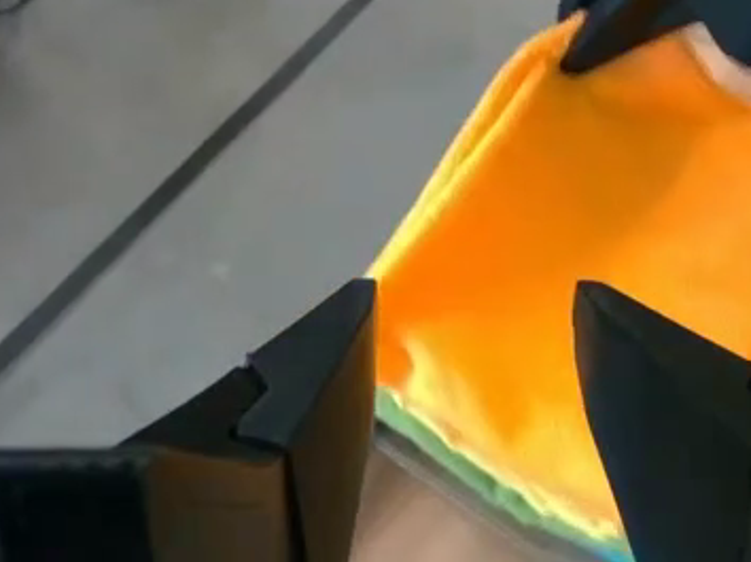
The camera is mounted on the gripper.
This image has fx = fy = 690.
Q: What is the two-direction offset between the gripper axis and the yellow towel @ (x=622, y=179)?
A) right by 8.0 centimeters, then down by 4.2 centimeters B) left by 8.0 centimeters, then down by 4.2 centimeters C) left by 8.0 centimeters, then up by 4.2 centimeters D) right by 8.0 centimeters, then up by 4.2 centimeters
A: A
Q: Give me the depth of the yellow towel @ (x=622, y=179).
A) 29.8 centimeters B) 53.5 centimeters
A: A
